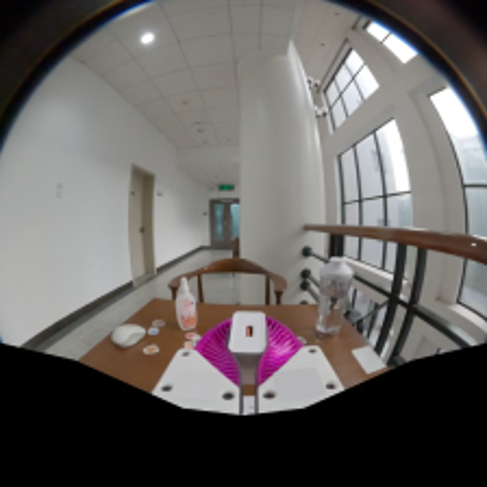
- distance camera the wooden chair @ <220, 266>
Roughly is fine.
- about 123 centimeters
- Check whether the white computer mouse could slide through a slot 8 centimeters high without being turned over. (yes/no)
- yes
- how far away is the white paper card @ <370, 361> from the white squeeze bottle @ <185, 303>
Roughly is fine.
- about 48 centimeters
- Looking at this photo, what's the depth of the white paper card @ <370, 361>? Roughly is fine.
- about 28 centimeters
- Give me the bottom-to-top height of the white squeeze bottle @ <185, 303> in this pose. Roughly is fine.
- about 13 centimeters
